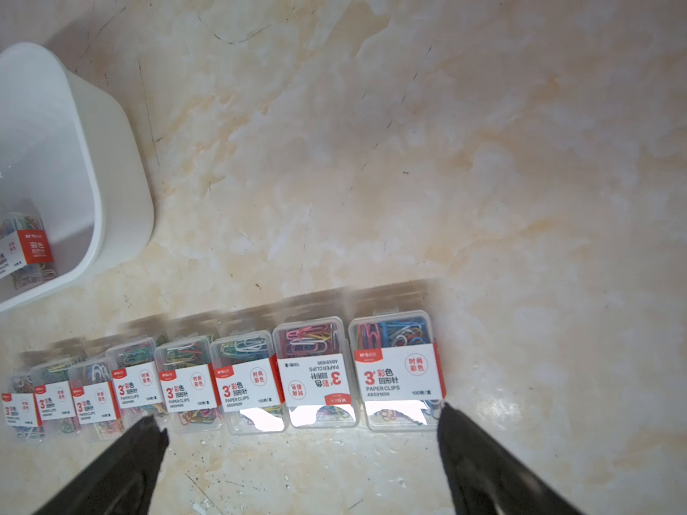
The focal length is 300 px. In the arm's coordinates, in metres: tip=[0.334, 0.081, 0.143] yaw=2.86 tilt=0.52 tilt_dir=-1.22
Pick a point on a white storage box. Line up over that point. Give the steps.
White storage box: at (27, 144)
Spot straight below the gripper: (356, 335)
Error right in the picture ≈ -0.336 m
Error up in the picture ≈ 0.148 m
Picture right, in the arm's axes = (cos(yaw), sin(yaw)) = (cos(2.86), sin(2.86)) = (-0.961, 0.278)
Picture up, in the arm's axes = (-sin(yaw), cos(yaw)) = (-0.278, -0.961)
Move = error right × picture right + error up × picture up = -0.336 × (-0.961, 0.278) + 0.148 × (-0.278, -0.961) = (0.282, -0.236) m
Goal = tip + move = (0.334, 0.081) + (0.282, -0.236) = (0.616, -0.155) m
Distance to move = √(0.282² + (-0.236)²) = 0.368 m
Lined up already (within 0.02 m)? 0.368 ≥ 0.02, so no
